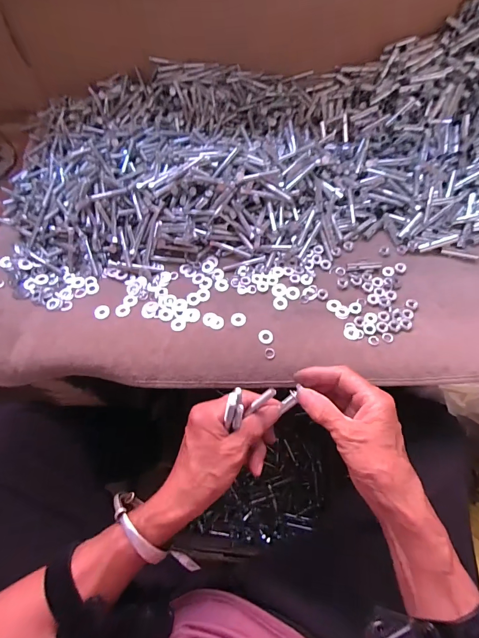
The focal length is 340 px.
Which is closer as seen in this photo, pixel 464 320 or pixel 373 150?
pixel 464 320

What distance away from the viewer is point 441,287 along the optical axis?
0.409 m

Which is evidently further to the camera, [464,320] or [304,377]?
[464,320]

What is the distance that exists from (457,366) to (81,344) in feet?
1.380

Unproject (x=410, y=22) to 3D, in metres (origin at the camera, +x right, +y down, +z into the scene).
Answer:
(0.289, -0.499, 0.568)

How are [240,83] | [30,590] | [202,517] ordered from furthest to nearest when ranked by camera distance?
[202,517] > [240,83] > [30,590]

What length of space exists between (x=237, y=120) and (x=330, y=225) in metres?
0.252

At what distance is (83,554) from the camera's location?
0.266m

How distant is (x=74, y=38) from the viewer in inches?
22.02

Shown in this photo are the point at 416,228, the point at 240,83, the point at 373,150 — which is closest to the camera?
the point at 416,228

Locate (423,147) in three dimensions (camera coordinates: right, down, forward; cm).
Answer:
(25.6, -23.9, 47.0)

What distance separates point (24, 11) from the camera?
0.509 meters

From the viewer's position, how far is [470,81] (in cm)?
45.7

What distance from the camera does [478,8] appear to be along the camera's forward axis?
0.458 meters

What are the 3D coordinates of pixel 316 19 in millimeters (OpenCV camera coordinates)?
(139, -538, 605)

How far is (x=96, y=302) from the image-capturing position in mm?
422

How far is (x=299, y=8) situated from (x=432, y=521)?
783 mm

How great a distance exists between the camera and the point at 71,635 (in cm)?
24.2

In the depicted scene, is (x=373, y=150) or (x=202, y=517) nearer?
(x=373, y=150)

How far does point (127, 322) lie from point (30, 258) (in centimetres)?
17.0

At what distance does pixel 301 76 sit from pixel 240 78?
10.1 cm

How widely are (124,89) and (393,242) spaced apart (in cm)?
47.5

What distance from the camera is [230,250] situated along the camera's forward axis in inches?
17.31
